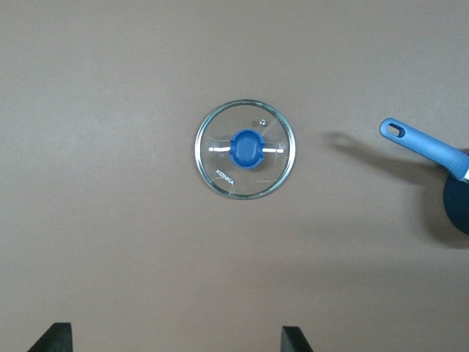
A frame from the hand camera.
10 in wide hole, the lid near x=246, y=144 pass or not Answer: Yes
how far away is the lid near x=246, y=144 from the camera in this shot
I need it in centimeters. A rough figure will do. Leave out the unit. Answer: 57
